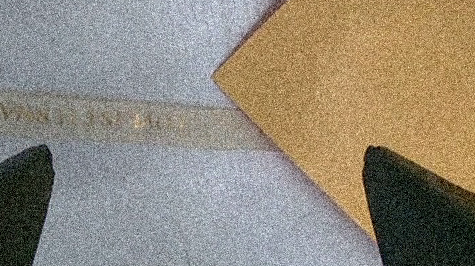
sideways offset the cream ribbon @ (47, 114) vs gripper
Left by 9.1 cm.
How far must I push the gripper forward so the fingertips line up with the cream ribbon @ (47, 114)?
10.3 cm.
